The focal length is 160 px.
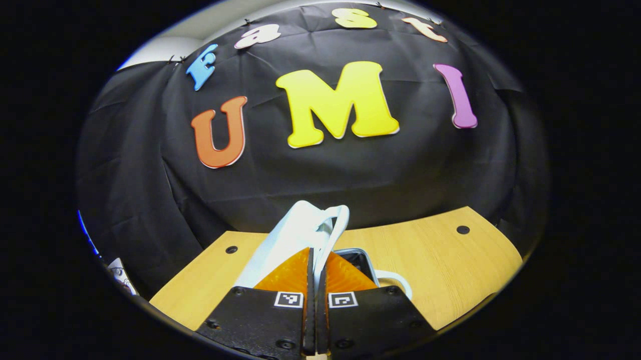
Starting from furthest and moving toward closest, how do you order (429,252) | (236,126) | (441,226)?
(236,126) → (441,226) → (429,252)

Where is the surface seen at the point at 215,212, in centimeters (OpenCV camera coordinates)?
(-44.9, 14.9, 56.7)

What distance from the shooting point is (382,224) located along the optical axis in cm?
50.0

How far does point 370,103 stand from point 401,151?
184mm

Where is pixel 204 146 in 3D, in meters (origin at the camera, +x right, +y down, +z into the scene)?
(-0.468, -0.164, 0.502)

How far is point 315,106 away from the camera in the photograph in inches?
16.11

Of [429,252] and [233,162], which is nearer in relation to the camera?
[429,252]

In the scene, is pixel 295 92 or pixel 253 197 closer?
pixel 295 92

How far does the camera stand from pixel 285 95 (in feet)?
1.365

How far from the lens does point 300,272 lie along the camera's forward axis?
96 mm

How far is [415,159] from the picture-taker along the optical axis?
0.414 m

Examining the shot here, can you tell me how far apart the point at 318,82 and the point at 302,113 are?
12.8 cm

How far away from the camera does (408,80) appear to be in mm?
343

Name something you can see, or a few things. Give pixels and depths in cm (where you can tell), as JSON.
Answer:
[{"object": "wooden table", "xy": [440, 260], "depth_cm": 27.3}, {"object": "pale blue suitcase lid", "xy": [288, 237]}]

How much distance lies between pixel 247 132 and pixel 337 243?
504 mm

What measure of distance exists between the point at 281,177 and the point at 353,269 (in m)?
0.423

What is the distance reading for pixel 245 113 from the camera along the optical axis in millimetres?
450

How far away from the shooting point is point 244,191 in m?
0.521
